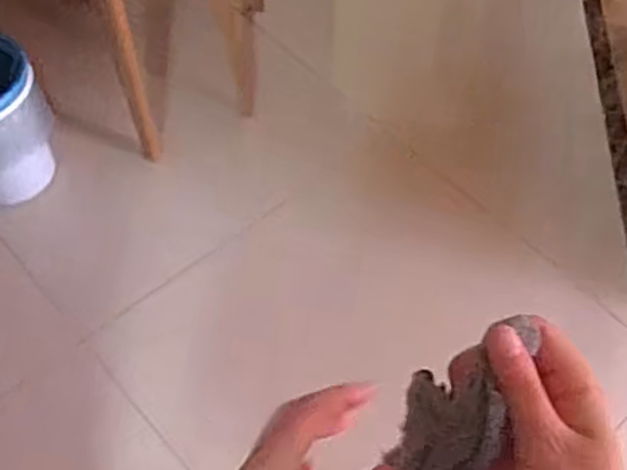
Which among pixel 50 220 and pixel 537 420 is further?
pixel 50 220

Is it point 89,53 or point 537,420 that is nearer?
point 537,420

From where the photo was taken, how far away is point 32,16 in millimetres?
1602

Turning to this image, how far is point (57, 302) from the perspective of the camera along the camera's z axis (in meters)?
1.778

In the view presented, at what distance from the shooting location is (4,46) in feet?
4.861

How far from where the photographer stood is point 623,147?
168.4 centimetres

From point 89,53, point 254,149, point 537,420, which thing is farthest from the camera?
point 254,149

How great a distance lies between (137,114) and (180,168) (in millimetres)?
288

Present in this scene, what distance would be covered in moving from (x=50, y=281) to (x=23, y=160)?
34.1cm

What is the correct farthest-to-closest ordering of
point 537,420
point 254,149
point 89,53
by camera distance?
point 254,149 → point 89,53 → point 537,420

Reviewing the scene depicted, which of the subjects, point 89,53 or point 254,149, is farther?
point 254,149

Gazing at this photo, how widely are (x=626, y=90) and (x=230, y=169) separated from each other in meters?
0.961

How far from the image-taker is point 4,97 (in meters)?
1.453

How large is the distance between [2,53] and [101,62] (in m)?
0.208

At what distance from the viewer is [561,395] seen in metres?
0.316

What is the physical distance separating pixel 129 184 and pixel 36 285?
0.305m

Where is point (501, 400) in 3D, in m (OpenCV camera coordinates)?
(0.078, 0.069, 0.311)

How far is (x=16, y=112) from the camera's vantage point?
4.828 ft

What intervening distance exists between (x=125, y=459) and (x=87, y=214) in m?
0.570

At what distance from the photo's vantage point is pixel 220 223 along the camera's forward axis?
72.73 inches

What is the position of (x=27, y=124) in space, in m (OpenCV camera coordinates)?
(-0.542, -0.210, 1.504)

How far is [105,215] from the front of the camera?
5.913 feet

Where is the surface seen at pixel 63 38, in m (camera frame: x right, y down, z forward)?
(-0.507, -0.401, 1.612)
